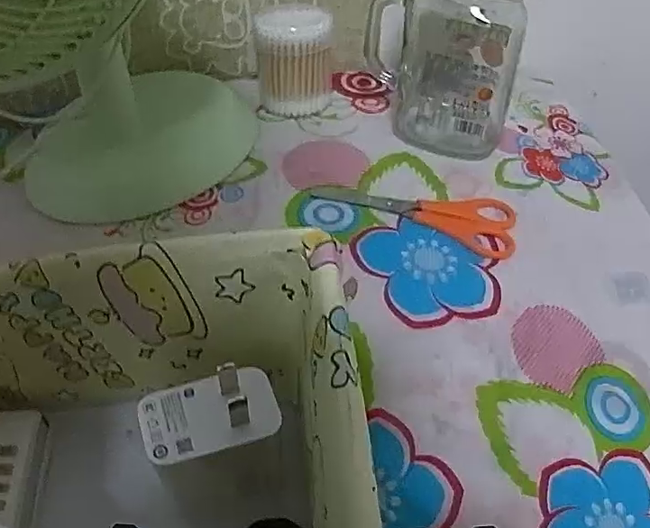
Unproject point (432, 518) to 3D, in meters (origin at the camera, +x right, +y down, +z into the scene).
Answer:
(0.047, 0.106, 0.214)

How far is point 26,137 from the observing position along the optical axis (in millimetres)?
429

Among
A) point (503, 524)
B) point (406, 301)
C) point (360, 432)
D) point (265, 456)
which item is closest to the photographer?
point (360, 432)

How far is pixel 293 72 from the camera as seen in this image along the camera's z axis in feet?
1.30

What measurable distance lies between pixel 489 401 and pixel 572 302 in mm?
90

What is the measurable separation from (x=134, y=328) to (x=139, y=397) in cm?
4.6

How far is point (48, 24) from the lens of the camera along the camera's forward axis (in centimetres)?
21.9

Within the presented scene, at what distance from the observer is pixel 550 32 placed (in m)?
0.47

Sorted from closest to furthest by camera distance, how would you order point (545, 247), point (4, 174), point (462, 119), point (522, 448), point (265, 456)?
1. point (265, 456)
2. point (522, 448)
3. point (545, 247)
4. point (462, 119)
5. point (4, 174)

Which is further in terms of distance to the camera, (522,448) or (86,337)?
(522,448)

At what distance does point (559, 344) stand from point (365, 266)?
115 millimetres

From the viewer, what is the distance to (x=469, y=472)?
22.9cm

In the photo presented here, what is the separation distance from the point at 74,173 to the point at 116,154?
0.03 metres

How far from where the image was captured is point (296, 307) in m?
0.20

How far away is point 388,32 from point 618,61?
0.27 meters

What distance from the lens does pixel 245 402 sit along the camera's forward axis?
0.600 ft

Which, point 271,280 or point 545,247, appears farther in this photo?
point 545,247

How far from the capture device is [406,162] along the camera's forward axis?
38.3cm

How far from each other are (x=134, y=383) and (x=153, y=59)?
0.34 m

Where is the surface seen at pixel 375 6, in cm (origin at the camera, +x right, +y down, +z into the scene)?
(3.5, -18.1, 35.6)

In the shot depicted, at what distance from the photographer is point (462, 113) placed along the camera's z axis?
0.35m

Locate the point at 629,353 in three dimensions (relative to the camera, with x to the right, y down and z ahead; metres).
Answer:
(0.171, 0.042, 0.276)

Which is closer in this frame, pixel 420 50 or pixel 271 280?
pixel 271 280
